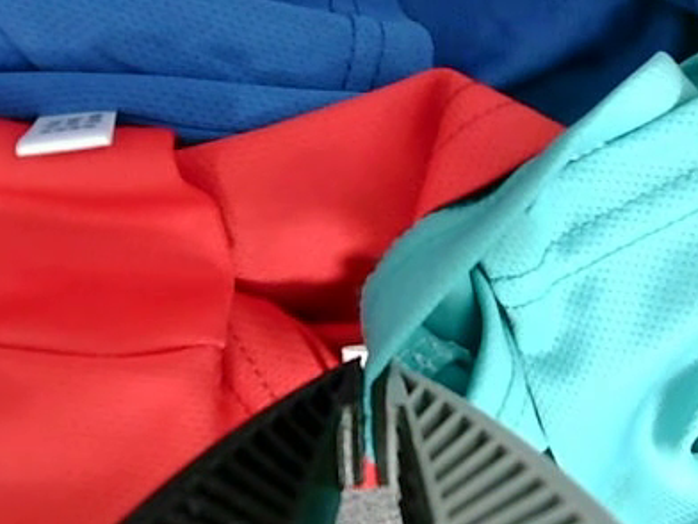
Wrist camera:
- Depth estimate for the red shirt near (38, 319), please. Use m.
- 0.135 m.
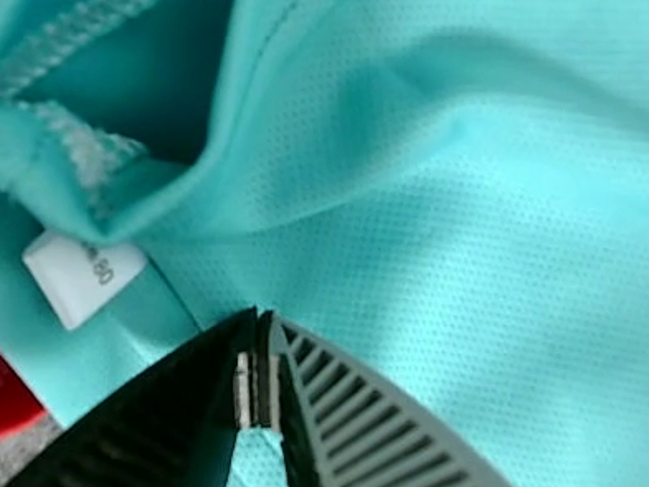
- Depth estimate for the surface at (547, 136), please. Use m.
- 0.126 m.
